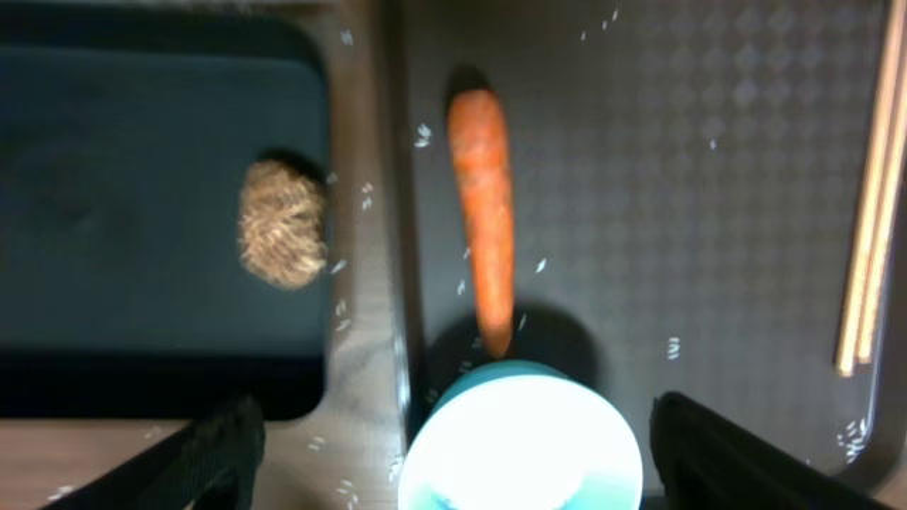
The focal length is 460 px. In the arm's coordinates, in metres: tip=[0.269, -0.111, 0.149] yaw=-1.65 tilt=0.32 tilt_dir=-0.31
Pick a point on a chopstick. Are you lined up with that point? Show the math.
Chopstick: at (886, 136)
Where the gripper would land: (433, 274)
Error right in the picture ≈ 0.246 m
Error up in the picture ≈ 0.076 m
Picture right, in the arm's axes = (cos(yaw), sin(yaw)) = (cos(-1.65), sin(-1.65)) = (-0.079, -0.997)
Picture up, in the arm's axes = (-sin(yaw), cos(yaw)) = (0.997, -0.079)
Move = error right * picture right + error up * picture up = 0.246 * (-0.079, -0.997) + 0.076 * (0.997, -0.079) = (0.056, -0.251) m
Target = tip + move = (0.269, -0.111) + (0.056, -0.251) = (0.325, -0.362) m
Distance to move = sqrt(0.056^2 + (-0.251)^2) = 0.257 m
Lined up (within 0.02 m)? 0.257 >= 0.02, so no
